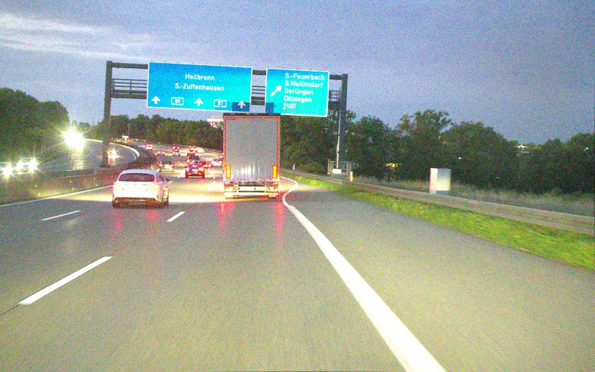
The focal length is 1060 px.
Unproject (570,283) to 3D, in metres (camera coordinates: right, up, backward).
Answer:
(3.75, -1.37, -14.44)

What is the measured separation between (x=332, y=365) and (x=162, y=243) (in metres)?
13.6

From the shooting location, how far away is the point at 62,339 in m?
9.63

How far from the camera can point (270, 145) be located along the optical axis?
46.1 metres

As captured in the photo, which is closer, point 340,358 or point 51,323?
point 340,358

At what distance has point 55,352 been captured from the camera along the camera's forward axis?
8788 mm

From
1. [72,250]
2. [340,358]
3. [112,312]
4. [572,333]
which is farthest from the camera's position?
[72,250]

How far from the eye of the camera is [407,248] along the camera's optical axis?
795 inches

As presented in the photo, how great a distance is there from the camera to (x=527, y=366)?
329 inches

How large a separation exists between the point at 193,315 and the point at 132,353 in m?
2.36

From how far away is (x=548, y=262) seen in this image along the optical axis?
17587 mm

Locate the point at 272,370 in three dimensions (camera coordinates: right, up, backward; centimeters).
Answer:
(-18, -142, -807)

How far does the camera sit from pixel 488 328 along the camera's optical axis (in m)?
10.3

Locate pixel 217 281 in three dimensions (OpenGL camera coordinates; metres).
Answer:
(-1.06, -1.34, -14.46)

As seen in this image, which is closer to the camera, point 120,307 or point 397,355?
point 397,355

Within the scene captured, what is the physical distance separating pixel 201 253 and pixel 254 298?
6.49m

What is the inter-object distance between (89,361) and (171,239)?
14.3 meters

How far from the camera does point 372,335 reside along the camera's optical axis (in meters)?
9.71

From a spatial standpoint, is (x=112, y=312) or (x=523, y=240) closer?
(x=112, y=312)

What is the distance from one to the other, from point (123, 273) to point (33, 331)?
213 inches

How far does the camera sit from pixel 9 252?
18638 mm

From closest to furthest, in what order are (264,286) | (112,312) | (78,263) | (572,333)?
(572,333)
(112,312)
(264,286)
(78,263)

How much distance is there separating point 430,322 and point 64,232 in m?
15.4
